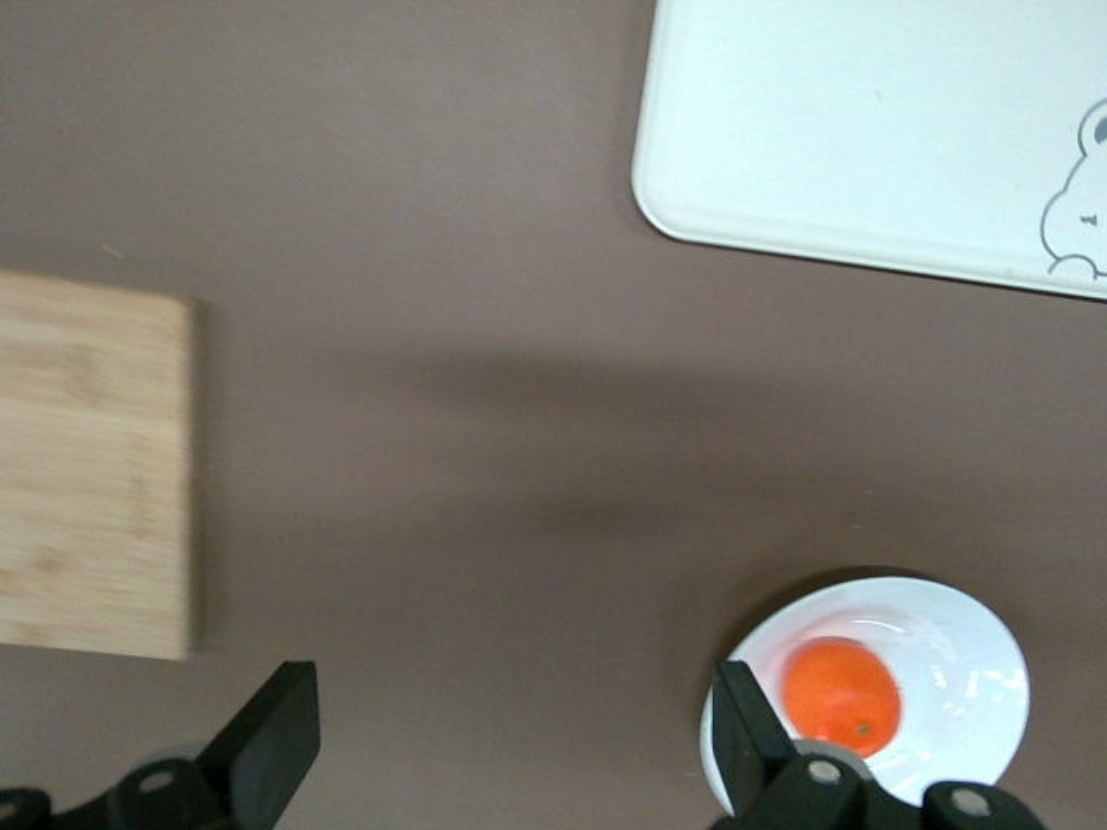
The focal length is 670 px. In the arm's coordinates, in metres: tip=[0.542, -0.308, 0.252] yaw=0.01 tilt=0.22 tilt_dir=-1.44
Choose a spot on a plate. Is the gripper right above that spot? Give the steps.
Plate: pixel (952, 656)
Spot straight below the gripper: (529, 394)
Gap right in the picture ~ 0.285 m
Gap up in the picture ~ -0.190 m
Picture right, in the arm's axes = (cos(yaw), sin(yaw)) = (cos(0.01), sin(0.01)) = (1.000, 0.010)
Picture up, in the arm's axes = (-sin(yaw), cos(yaw)) = (-0.010, 1.000)
Move = gap right * picture right + gap up * picture up = 0.285 * (1.000, 0.010) + (-0.190) * (-0.010, 1.000) = (0.287, -0.187) m
Goal = tip + move = (0.542, -0.308) + (0.287, -0.187) = (0.829, -0.495) m
Distance to move = sqrt(0.287**2 + (-0.187)**2) = 0.343 m
Lined up (within 0.02 m)? 0.343 >= 0.02, so no
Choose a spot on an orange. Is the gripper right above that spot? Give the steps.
Orange: pixel (839, 690)
Spot straight below the gripper: (529, 394)
Gap right in the picture ~ 0.196 m
Gap up in the picture ~ -0.194 m
Picture right, in the arm's axes = (cos(yaw), sin(yaw)) = (cos(0.01), sin(0.01)) = (1.000, 0.010)
Picture up, in the arm's axes = (-sin(yaw), cos(yaw)) = (-0.010, 1.000)
Move = gap right * picture right + gap up * picture up = 0.196 * (1.000, 0.010) + (-0.194) * (-0.010, 1.000) = (0.198, -0.192) m
Goal = tip + move = (0.542, -0.308) + (0.198, -0.192) = (0.740, -0.500) m
Distance to move = sqrt(0.198**2 + (-0.192)**2) = 0.276 m
Lined up (within 0.02 m)? 0.276 >= 0.02, so no
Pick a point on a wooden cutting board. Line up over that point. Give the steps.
Wooden cutting board: pixel (94, 355)
Spot straight below the gripper: (529, 394)
Gap right in the picture ~ -0.252 m
Gap up in the picture ~ 0.036 m
Picture right, in the arm's axes = (cos(yaw), sin(yaw)) = (cos(0.01), sin(0.01)) = (1.000, 0.010)
Picture up, in the arm's axes = (-sin(yaw), cos(yaw)) = (-0.010, 1.000)
Move = gap right * picture right + gap up * picture up = -0.252 * (1.000, 0.010) + 0.036 * (-0.010, 1.000) = (-0.252, 0.033) m
Goal = tip + move = (0.542, -0.308) + (-0.252, 0.033) = (0.290, -0.275) m
Distance to move = sqrt((-0.252)**2 + 0.033**2) = 0.254 m
Lined up to begin with (within 0.02 m)? 0.254 >= 0.02, so no
